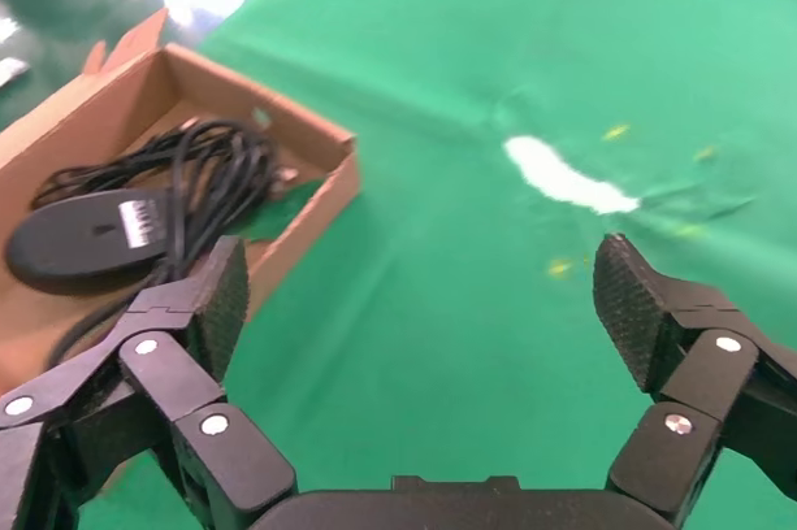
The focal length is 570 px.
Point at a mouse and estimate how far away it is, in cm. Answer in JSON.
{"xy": [82, 238], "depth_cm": 33.6}
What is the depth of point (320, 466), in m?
0.30
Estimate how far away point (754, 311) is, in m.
0.34
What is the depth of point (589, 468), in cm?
29.8
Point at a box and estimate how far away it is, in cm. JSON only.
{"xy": [319, 196], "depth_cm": 34.2}
